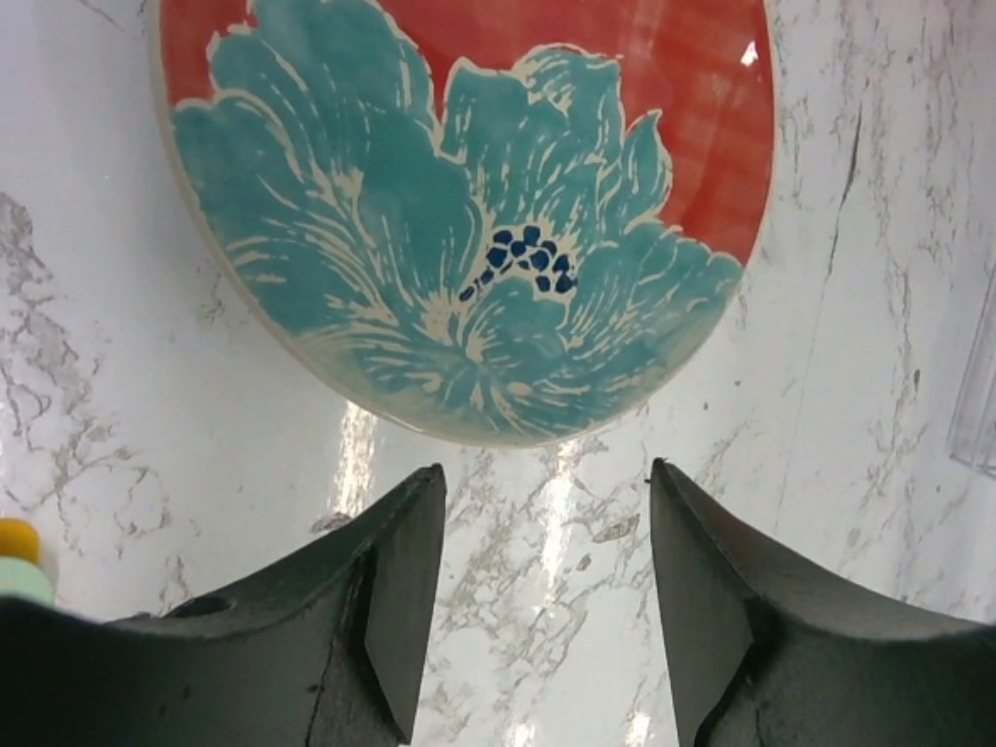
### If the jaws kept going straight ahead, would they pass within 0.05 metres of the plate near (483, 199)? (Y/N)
Y

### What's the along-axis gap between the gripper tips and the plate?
0.111 metres forward.

